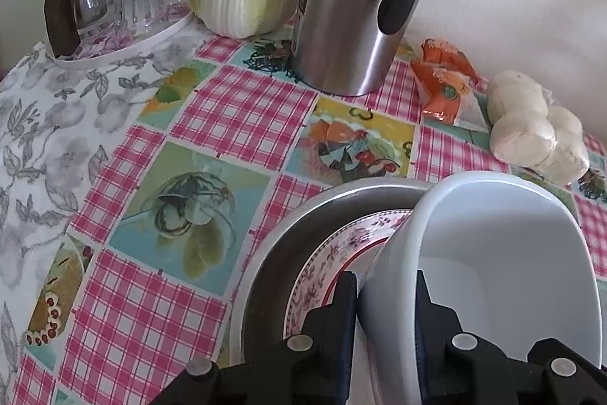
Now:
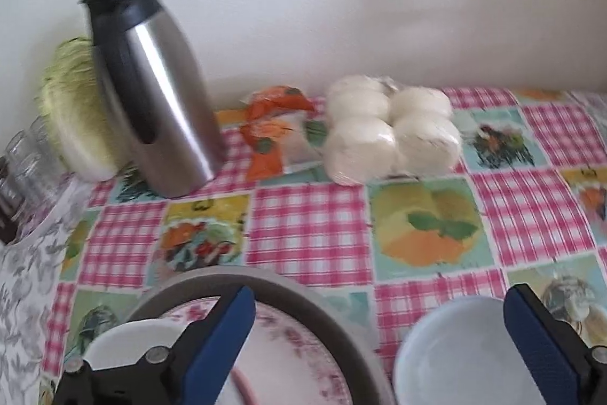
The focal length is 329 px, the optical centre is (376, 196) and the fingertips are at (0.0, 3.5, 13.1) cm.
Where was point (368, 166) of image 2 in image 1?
[525, 154]
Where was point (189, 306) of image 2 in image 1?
[398, 214]
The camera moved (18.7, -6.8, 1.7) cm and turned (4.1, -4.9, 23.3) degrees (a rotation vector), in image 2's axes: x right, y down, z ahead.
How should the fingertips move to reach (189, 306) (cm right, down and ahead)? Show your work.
Match in image 1: (398, 214)
Lens distortion: too large to triangulate
Depth by eye ≈ 21.0 cm
Right of the camera ≈ -14.2 cm
Down from the camera ≈ 8.3 cm
Offset = (right, down, depth) − fingertips = (-14.2, 8.3, 21.0) − (0.0, 3.5, 13.1) = (-14.2, 4.8, 7.9) cm
Between the fingers? no
